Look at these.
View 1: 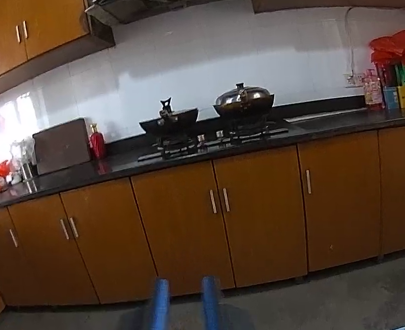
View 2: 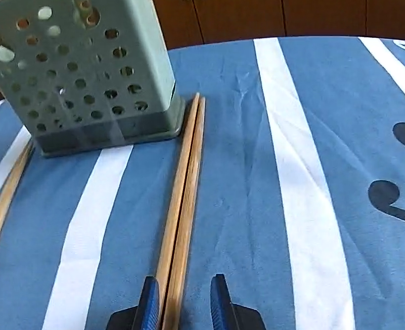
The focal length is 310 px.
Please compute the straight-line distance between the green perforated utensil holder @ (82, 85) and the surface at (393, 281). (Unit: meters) 0.22 m
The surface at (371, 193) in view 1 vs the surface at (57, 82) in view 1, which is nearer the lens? the surface at (371, 193) in view 1
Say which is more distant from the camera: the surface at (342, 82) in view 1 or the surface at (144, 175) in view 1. the surface at (342, 82) in view 1
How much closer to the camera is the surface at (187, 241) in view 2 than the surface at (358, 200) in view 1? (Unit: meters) 1.17 m
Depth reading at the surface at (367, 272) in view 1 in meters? 1.38 m
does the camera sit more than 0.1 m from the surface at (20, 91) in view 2 yep
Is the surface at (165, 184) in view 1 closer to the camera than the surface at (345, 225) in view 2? nope
